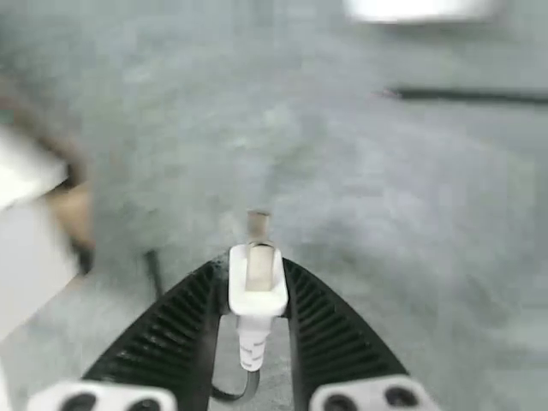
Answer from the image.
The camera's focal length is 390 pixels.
<question>Identify the one closer to the camera: pixel 89,71 or the white two-prong plug located at 257,282. Use a full sentence.</question>
<answer>Of pixel 89,71 and the white two-prong plug located at 257,282, nearest the camera position is the white two-prong plug located at 257,282.</answer>
<question>Identify the one closer to the camera: pixel 38,130 or pixel 527,222. Use a full sentence.</question>
<answer>Of pixel 38,130 and pixel 527,222, nearest the camera position is pixel 527,222.</answer>
<question>Identify the one closer to the camera: pixel 358,281 or pixel 128,383. Use a full sentence.</question>
<answer>Of pixel 358,281 and pixel 128,383, nearest the camera position is pixel 128,383.</answer>
<question>How far from pixel 38,130 is the white two-prong plug located at 257,282? Report lengths in millimetres. Use a full sentence.</question>
<answer>The real-world distance between the white two-prong plug located at 257,282 and pixel 38,130 is approximately 125 millimetres.</answer>
<question>Where along the depth axis is pixel 340,240, counting from the camera? Report lengths in millimetres. Use a full sentence.</question>
<answer>The range from the camera to pixel 340,240 is 161 millimetres.</answer>
<question>Tell me if pixel 144,205 is nearer to the camera than 100 millimetres. Return a boolean.</question>
<answer>False</answer>
